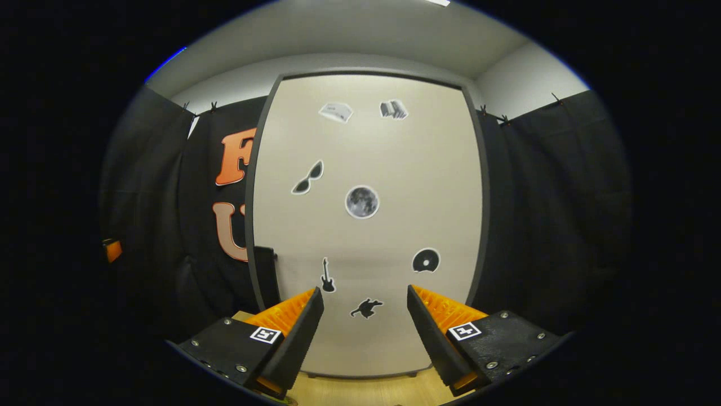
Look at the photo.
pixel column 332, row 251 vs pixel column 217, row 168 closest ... Pixel column 332, row 251.
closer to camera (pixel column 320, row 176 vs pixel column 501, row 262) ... Pixel column 320, row 176.
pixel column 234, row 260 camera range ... 25.6 inches.
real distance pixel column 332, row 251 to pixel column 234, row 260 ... 28.1 inches.
